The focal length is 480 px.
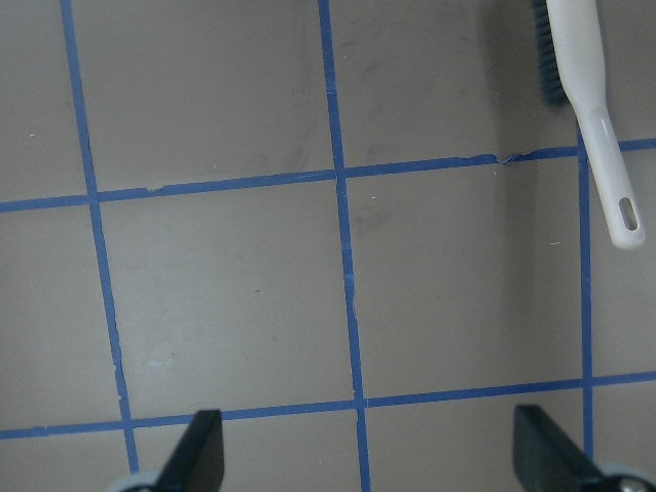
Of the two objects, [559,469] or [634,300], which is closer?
[559,469]

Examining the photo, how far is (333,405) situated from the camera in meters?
0.499

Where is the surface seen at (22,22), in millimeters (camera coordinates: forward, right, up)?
(446, -288, 211)

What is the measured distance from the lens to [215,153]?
463 millimetres

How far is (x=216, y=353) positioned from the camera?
49.2cm

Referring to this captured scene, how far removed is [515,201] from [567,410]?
22.9 cm

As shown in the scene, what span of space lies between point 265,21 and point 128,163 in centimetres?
19.0

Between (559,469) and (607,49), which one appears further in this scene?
(607,49)

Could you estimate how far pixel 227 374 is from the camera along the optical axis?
49.5cm

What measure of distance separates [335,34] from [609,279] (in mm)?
363

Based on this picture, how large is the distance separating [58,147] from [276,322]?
273 mm

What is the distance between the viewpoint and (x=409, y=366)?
1.613ft

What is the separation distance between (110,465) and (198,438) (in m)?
0.470

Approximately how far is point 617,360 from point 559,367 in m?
0.060

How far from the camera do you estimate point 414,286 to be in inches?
18.88

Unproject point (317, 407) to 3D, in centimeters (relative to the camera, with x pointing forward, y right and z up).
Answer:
(49.9, -1.1, -16.9)

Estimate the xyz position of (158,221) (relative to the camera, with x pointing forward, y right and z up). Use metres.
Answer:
(0.473, -0.168, 0.024)

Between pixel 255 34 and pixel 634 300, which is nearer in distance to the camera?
pixel 255 34

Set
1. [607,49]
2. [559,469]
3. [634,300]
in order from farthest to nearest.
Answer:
[634,300] > [607,49] > [559,469]

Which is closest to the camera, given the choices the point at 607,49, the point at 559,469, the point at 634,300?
the point at 559,469

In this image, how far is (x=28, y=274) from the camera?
0.482 meters

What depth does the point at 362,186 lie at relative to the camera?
466 millimetres

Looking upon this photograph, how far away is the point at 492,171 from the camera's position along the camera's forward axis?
18.19 inches
